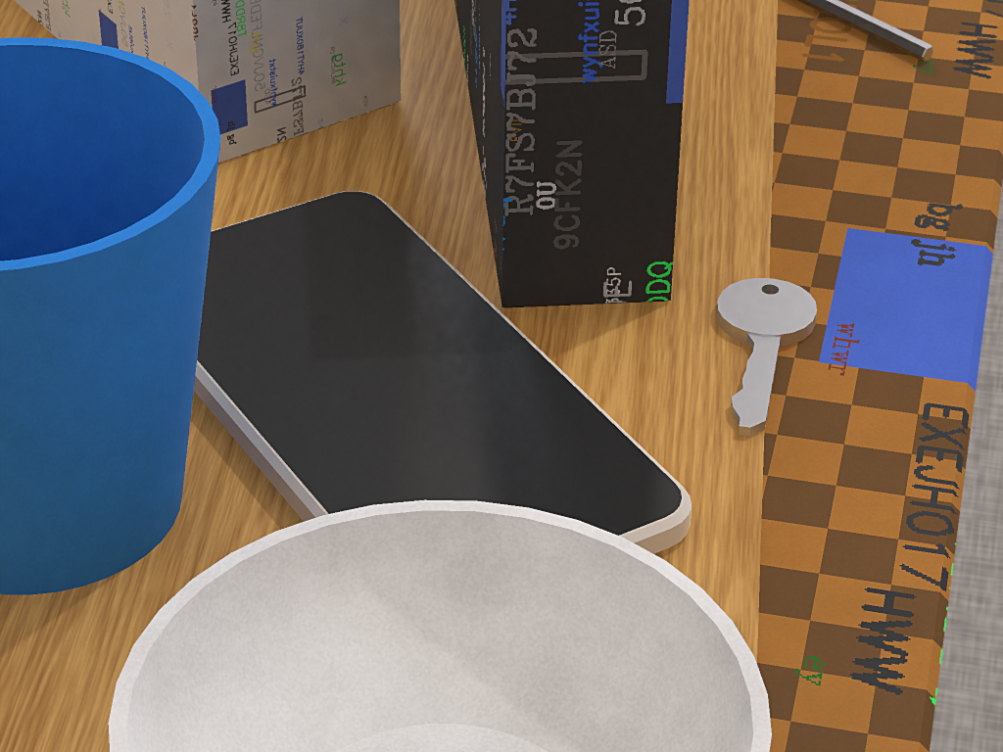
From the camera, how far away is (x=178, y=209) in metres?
0.458

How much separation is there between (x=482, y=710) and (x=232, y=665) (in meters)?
0.047

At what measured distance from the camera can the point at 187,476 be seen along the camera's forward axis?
20.93 inches

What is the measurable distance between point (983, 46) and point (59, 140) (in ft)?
0.917

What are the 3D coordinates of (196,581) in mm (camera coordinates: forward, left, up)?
(451, 54, -36)

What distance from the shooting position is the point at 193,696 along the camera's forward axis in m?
0.447

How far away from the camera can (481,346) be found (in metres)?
0.556

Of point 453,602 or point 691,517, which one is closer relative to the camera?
point 453,602

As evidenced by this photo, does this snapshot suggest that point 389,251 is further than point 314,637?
Yes

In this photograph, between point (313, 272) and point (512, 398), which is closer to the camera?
point (512, 398)

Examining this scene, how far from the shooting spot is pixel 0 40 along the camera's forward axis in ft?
1.661

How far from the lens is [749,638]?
49.3cm

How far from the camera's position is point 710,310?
1.909 ft

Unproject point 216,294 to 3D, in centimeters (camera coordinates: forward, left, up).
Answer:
(57.1, 6.4, 1.8)

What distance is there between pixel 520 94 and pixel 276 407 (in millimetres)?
85

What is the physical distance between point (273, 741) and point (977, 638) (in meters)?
1.146

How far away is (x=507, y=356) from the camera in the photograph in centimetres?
55.3
